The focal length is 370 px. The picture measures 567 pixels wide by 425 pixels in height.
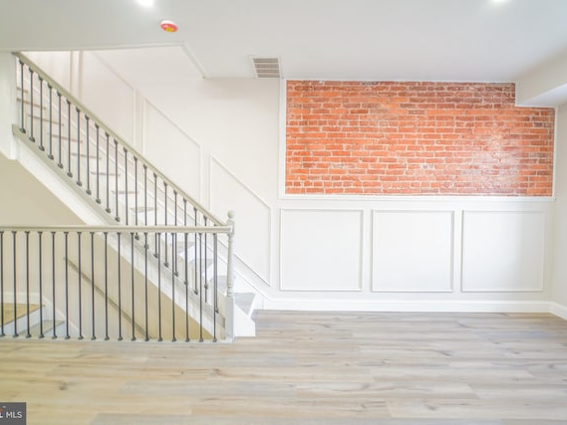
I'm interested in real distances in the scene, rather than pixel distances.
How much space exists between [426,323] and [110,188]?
3638mm

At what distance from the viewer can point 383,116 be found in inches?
166

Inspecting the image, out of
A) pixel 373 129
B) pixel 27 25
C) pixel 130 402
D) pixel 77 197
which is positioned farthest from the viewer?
pixel 373 129

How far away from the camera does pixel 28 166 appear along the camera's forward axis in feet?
11.0

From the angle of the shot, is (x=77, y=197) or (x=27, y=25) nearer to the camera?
(x=27, y=25)

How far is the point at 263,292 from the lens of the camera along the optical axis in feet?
14.0

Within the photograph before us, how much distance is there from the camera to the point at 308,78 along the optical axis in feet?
13.7

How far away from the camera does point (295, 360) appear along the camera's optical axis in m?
2.87

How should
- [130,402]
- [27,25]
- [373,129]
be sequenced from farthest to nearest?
[373,129] → [27,25] → [130,402]

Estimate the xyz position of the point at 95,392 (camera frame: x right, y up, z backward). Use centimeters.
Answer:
(-120, -115, -232)

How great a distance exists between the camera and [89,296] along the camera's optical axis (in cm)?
417

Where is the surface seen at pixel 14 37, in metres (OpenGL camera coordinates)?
(-2.25, 1.46, -3.02)

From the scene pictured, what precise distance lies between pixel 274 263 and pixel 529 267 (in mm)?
2930

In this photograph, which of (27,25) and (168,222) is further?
(168,222)

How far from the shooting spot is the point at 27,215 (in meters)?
4.07

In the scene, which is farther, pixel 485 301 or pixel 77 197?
pixel 485 301

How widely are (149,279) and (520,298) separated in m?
4.09

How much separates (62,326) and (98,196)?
1.57 meters

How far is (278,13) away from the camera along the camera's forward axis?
8.77 feet

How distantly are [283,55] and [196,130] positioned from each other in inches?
54.3

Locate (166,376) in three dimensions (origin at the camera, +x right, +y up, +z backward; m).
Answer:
(-0.81, -1.15, -2.55)

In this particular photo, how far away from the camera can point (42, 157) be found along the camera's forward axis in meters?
3.34

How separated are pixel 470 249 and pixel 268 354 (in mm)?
2714
